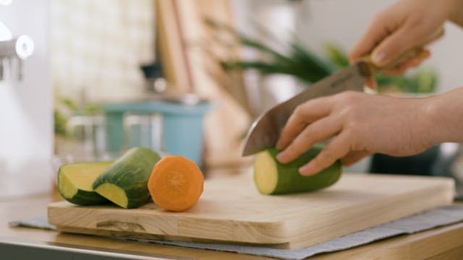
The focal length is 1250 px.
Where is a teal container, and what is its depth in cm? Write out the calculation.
Position in the image: (171, 122)
Endpoints: (106, 119), (202, 129)
Span in the image = √((202 - 106)² + (129 - 119)²) = 97 px
Physical span ≈ 17.3 cm
Depth = focal length · physical span / span in the image = 1250 · 17.3 / 97 = 222.9 cm
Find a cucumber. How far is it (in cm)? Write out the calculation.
Position in the image: (290, 173)
Endpoints: (254, 172), (340, 175)
Span in the image = √((340 - 254)² + (175 - 172)²) = 86 px
Physical span ≈ 9.9 cm
Depth = focal length · physical span / span in the image = 1250 · 9.9 / 86 = 143.9 cm
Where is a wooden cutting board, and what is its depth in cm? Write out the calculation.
Position in the image: (265, 214)
Endpoints: (51, 222), (453, 193)
Span in the image = √((453 - 51)² + (222 - 193)²) = 403 px
Physical span ≈ 41.6 cm
Depth = focal length · physical span / span in the image = 1250 · 41.6 / 403 = 129.0 cm
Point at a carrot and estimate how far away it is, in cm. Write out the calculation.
Position in the image: (176, 183)
Endpoints: (172, 210), (179, 156)
Span in the image = √((179 - 172)² + (210 - 156)²) = 54 px
Physical span ≈ 5.5 cm
Depth = focal length · physical span / span in the image = 1250 · 5.5 / 54 = 127.3 cm
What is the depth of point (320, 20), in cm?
308.4
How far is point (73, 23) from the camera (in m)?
2.470
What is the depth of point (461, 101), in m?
1.268
